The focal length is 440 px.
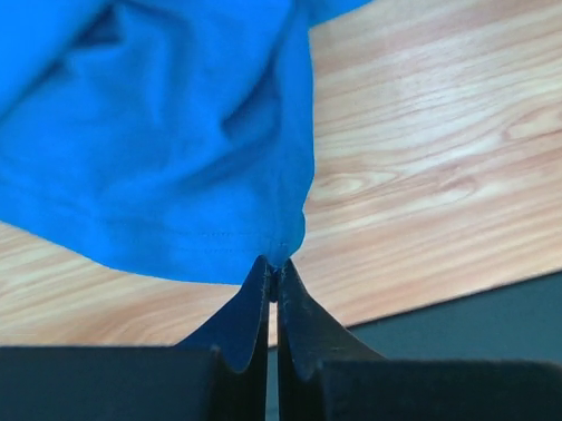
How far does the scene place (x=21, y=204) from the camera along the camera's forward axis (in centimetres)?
20.9

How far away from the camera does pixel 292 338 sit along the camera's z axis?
82 mm

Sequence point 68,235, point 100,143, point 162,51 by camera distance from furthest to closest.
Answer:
point 68,235, point 100,143, point 162,51

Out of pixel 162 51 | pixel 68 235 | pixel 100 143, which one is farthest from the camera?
pixel 68 235

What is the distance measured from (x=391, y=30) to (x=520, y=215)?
0.338ft

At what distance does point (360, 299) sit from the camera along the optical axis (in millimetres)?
221

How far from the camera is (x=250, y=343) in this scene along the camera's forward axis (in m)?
0.079

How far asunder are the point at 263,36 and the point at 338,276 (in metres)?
0.118

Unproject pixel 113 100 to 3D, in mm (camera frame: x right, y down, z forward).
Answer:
(-70, -46, 180)

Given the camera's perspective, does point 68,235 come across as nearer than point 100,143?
No

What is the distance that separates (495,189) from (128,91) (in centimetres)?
16.6

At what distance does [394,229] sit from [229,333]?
0.139m

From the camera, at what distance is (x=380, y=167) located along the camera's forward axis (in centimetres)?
19.6

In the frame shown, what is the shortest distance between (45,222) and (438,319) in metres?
0.203

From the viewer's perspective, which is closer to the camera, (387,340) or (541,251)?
(541,251)

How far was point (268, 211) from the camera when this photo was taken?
20.2 centimetres

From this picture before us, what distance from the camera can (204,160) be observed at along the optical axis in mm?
189

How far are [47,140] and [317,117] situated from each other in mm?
120

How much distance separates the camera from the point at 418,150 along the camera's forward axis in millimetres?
193

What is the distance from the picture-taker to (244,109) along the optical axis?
184mm

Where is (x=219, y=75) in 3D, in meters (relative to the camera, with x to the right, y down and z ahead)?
(-0.025, -0.054, 0.173)

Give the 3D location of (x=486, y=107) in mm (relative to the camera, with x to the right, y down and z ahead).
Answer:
(87, -44, 184)
